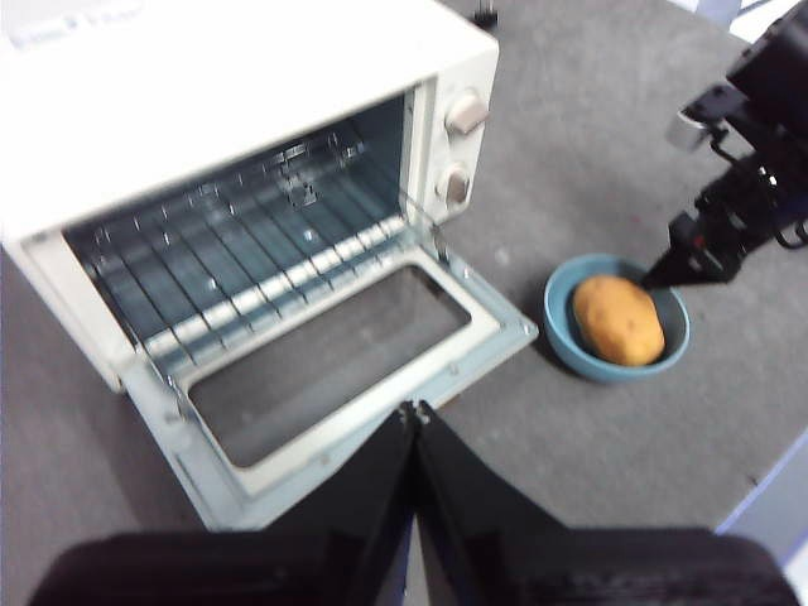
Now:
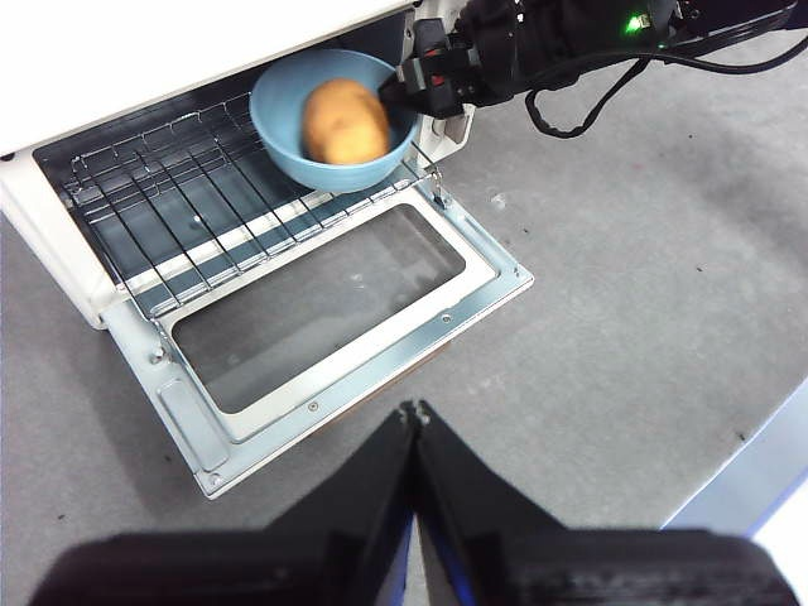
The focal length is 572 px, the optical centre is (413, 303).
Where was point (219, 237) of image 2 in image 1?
[232, 298]
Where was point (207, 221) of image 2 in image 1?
[221, 284]
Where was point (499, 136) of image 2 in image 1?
[500, 197]
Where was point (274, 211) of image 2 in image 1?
[285, 271]
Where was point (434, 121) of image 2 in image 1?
[437, 184]
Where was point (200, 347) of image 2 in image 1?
[215, 406]
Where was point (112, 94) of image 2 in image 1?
[137, 172]
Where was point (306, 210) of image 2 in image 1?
[315, 270]
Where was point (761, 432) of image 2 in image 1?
[774, 477]
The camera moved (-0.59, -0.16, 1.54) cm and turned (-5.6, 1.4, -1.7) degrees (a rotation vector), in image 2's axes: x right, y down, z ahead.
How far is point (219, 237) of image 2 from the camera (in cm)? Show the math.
Match in image 1: (232, 298)
Lens distortion: small
Corrected for the turn = (232, 298) rotated by (5.6, -1.4, 1.7) degrees = (216, 236)
Disparity in x = 216 - 219 = -3 px, too small to triangulate
Depth by eye ~ 44.5 cm
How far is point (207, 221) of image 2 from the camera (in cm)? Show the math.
Match in image 1: (221, 284)
Lens distortion: small
Corrected for the turn = (221, 284) rotated by (5.6, -1.4, 1.7) degrees = (205, 221)
Disparity in x = 205 - 207 = -2 px, too small to triangulate
Depth by eye ~ 45.5 cm
